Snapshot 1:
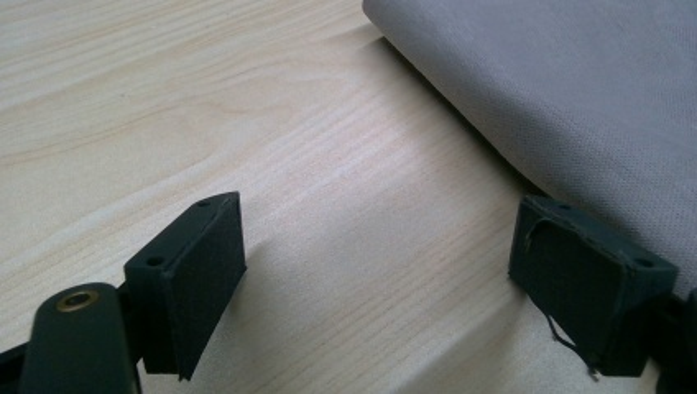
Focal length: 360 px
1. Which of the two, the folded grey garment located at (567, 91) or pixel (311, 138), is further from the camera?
pixel (311, 138)
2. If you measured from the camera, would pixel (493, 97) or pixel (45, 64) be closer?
pixel (493, 97)
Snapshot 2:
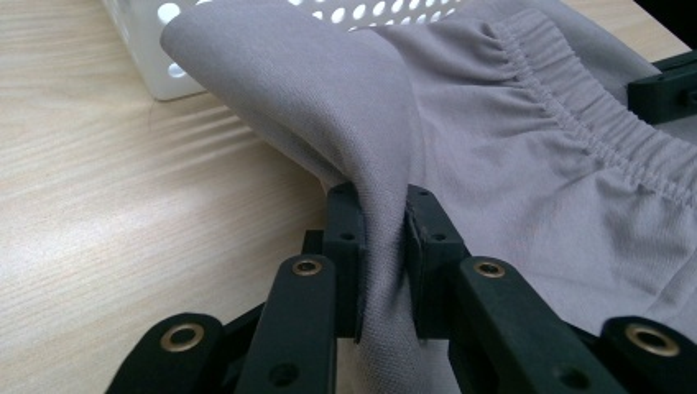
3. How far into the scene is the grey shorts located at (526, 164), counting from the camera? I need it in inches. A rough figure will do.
approx. 7 inches
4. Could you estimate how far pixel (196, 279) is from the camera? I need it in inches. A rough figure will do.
approx. 6 inches
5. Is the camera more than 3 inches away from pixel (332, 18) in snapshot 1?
yes
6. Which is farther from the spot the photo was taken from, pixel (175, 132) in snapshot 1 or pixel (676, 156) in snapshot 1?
pixel (175, 132) in snapshot 1
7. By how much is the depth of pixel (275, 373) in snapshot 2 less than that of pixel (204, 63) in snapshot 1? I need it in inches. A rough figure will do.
4 inches
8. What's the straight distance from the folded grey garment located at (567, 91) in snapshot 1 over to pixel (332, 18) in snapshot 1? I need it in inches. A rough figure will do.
approx. 4 inches
